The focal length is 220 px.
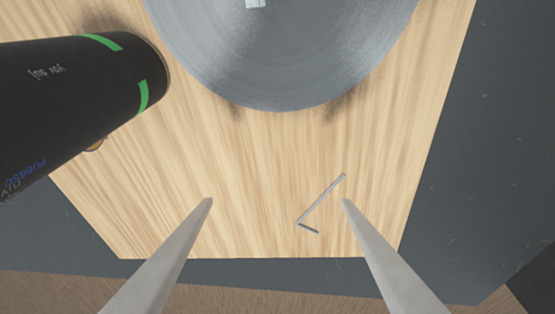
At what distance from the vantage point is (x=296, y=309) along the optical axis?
2.227m

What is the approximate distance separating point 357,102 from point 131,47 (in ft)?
0.525

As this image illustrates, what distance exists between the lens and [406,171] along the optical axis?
207 millimetres

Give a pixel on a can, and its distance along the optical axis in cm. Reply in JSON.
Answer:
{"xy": [69, 99], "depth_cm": 9.3}

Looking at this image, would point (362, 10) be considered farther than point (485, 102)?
No

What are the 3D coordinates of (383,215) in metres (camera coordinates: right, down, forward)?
(0.116, 0.064, 0.240)

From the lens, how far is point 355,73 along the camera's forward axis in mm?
142

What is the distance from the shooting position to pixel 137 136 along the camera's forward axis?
20.2 cm

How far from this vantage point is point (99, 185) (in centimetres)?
24.0

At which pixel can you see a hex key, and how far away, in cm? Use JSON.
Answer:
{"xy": [316, 204], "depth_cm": 23.2}

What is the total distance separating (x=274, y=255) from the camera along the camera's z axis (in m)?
0.293

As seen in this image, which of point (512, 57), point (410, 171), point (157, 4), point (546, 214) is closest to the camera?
point (157, 4)

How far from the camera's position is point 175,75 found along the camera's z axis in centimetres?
17.0

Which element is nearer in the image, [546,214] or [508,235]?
[546,214]

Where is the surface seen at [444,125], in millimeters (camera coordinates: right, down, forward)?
(137, -25, 180)

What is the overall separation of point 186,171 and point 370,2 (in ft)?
0.668

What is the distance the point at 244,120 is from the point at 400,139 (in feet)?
0.443

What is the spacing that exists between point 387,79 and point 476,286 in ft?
1.115

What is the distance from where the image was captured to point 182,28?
138mm
